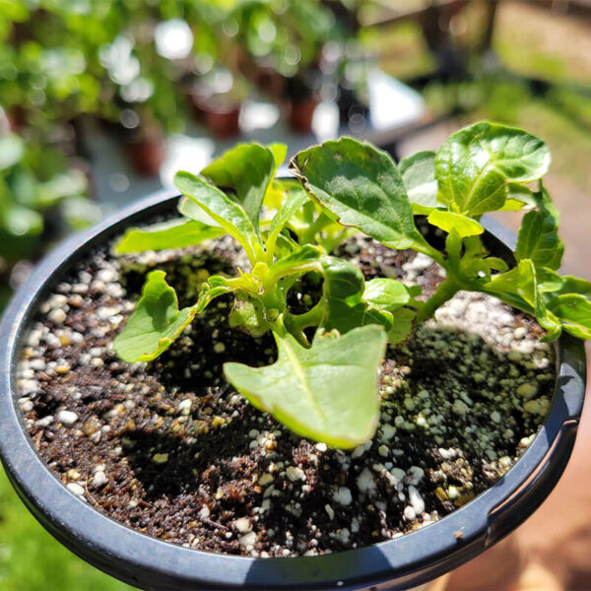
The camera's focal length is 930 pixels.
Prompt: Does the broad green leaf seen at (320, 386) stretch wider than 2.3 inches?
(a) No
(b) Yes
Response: (a)

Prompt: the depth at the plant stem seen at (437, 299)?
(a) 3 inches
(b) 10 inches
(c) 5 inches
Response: (b)

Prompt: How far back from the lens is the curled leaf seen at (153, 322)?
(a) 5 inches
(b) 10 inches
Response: (b)

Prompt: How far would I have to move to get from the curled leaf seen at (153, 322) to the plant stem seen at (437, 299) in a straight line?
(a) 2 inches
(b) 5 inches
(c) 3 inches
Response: (c)

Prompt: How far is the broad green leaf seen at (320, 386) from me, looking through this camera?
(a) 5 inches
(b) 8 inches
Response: (b)

